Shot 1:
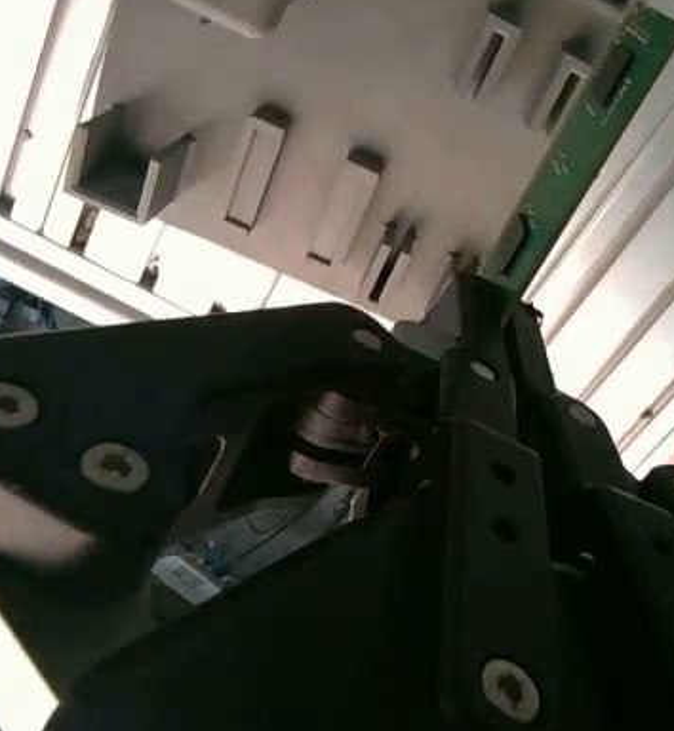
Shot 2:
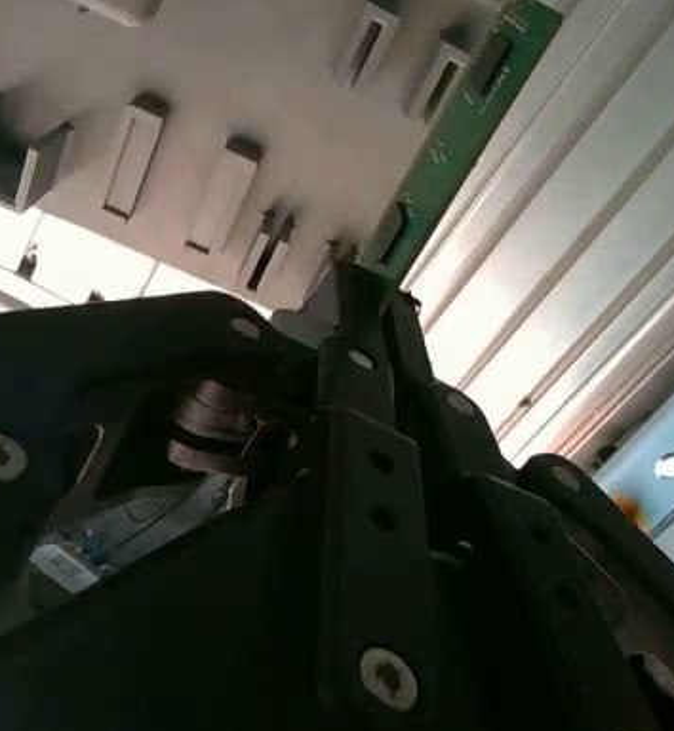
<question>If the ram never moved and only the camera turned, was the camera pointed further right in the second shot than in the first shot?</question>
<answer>Yes</answer>
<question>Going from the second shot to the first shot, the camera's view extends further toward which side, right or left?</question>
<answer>Left</answer>
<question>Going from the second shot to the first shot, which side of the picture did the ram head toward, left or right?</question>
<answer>Right</answer>
